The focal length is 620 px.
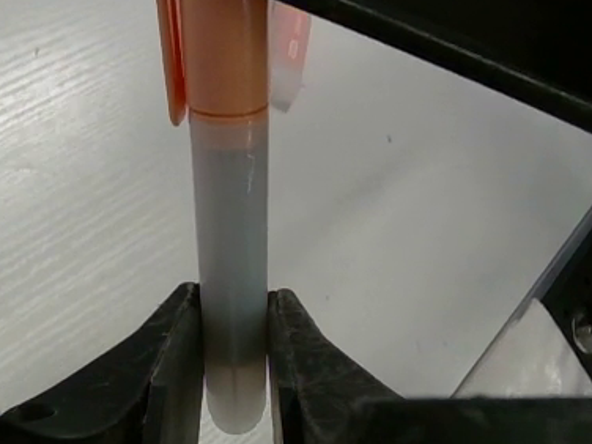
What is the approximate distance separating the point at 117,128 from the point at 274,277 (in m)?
0.10

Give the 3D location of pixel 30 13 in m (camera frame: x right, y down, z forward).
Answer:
(-0.120, -0.094, 0.272)

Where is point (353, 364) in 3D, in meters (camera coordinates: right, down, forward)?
(0.009, 0.022, 0.093)

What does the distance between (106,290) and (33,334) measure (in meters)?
0.04

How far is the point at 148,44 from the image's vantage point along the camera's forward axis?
11.95 inches

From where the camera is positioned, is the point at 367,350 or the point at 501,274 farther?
the point at 501,274

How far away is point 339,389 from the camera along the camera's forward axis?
8.4cm

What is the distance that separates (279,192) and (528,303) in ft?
0.66

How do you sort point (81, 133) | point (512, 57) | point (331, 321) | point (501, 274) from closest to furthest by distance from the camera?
point (512, 57)
point (81, 133)
point (331, 321)
point (501, 274)

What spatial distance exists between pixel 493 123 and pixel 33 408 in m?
0.43

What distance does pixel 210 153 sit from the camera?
10.8 centimetres

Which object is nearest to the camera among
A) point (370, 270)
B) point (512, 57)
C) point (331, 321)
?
point (512, 57)

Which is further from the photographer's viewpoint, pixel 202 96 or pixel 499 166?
pixel 499 166

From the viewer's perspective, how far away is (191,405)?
3.07 inches

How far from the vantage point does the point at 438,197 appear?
39.5 centimetres

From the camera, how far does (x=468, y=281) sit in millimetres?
391

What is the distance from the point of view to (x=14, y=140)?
254 millimetres

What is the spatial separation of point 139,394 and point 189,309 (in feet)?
0.14

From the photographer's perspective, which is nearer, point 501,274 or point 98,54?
point 98,54

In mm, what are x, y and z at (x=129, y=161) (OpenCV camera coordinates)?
(-77, -28, 281)

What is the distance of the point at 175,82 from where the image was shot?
110 mm

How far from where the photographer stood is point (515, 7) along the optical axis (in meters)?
0.09

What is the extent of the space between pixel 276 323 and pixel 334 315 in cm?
21.1
